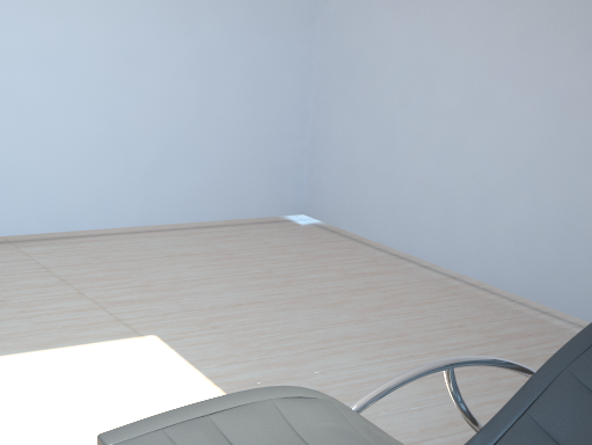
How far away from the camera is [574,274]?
18.9 feet

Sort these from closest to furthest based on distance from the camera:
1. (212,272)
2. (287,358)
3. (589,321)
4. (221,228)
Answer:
(287,358) < (589,321) < (212,272) < (221,228)

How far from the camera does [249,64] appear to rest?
7.25 meters

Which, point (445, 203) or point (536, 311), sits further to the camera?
point (445, 203)

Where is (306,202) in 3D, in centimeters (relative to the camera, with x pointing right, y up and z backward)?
(8, 16, -778)

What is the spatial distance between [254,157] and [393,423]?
3.51 metres

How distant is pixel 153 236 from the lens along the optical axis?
274 inches

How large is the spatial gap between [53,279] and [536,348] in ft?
8.70

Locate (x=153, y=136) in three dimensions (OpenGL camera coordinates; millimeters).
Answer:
(-970, 587, -6939)

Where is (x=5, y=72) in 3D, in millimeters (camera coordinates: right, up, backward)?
(-1798, 925, -6240)

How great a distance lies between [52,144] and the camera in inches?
257

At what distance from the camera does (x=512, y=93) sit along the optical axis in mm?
6033

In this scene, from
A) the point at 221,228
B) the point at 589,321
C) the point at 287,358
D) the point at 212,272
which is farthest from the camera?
the point at 221,228

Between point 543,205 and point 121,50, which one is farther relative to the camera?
point 121,50

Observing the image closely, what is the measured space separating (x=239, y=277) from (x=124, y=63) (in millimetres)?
1674

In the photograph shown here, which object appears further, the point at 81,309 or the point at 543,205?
the point at 543,205

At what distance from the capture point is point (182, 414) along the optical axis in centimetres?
242

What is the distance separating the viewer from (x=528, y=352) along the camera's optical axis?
526cm

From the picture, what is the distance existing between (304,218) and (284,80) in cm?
108

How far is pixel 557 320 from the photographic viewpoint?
584cm

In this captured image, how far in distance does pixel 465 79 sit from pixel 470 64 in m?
0.10

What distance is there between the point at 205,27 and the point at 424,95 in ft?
5.18

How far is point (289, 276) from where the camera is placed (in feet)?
20.6
